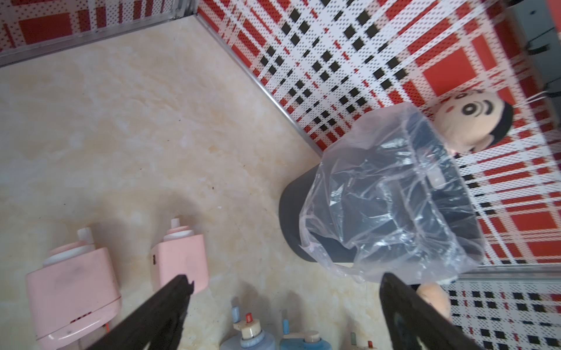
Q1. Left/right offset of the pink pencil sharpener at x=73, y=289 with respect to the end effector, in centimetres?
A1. 18.8 to the left

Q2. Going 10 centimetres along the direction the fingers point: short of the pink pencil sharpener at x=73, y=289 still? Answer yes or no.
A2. no

